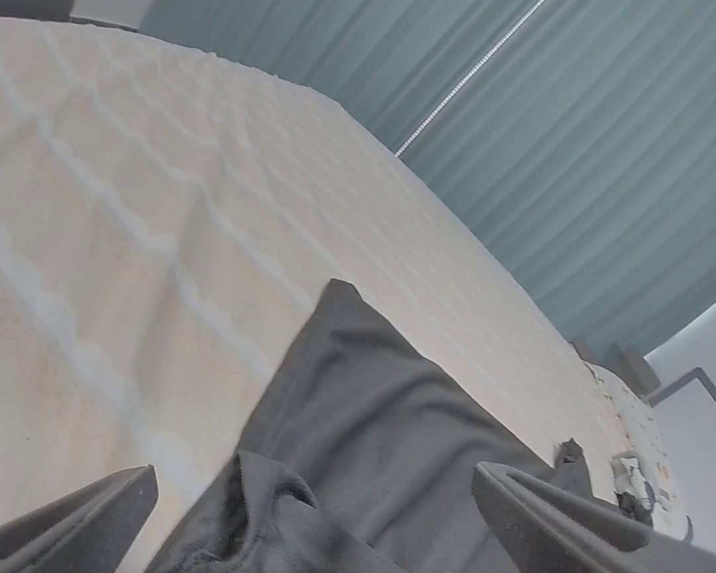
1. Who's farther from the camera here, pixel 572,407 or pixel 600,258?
pixel 600,258
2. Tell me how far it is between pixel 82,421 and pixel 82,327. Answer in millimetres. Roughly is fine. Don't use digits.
forty-three millimetres
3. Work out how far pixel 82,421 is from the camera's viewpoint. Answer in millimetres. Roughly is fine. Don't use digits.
ninety-eight millimetres
